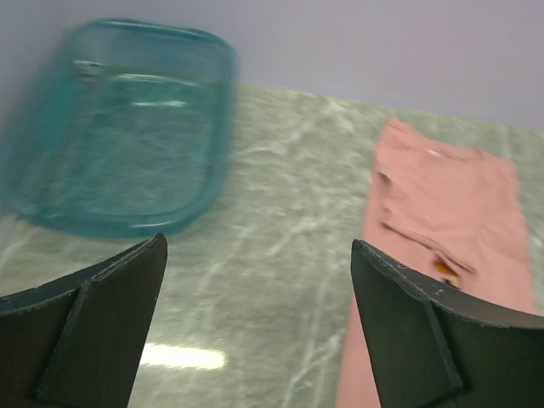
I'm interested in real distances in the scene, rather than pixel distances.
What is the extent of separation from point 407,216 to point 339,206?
10.5 centimetres

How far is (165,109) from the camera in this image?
21.34 inches

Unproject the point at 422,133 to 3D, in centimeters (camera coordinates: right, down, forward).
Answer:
(27.9, -13.3, 61.1)

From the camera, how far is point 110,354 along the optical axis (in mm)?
99

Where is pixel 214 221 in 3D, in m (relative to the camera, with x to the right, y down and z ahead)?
(-0.075, 0.020, 0.448)

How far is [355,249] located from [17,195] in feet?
1.182

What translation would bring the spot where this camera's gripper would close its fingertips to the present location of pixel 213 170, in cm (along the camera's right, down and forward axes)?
(-6.2, -6.0, 24.5)

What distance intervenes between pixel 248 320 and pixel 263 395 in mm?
80

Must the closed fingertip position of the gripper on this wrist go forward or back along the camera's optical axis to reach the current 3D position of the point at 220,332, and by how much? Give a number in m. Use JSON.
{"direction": "forward", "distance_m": 0.224}

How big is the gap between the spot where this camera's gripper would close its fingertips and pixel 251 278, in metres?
0.274

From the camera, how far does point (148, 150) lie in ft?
1.619

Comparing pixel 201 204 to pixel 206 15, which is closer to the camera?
pixel 201 204

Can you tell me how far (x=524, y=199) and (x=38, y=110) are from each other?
2.462 feet

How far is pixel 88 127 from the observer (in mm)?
499

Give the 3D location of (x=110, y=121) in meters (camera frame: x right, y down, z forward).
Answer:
(-0.248, -0.130, 0.510)

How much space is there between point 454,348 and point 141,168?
472mm

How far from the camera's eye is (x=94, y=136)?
0.492m

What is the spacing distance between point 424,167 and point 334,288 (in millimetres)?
286

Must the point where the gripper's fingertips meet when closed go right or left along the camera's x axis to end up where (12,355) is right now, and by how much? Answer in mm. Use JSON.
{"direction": "left", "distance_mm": 43}

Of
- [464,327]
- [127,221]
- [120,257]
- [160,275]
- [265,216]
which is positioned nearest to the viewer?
[464,327]

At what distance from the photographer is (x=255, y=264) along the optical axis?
42.3cm

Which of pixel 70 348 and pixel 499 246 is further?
pixel 499 246

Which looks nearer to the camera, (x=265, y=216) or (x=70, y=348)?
(x=70, y=348)

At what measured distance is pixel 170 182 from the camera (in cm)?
46.9

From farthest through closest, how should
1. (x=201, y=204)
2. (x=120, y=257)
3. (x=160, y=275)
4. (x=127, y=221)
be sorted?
(x=201, y=204), (x=127, y=221), (x=160, y=275), (x=120, y=257)

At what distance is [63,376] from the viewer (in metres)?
0.077

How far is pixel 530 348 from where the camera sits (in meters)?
0.047
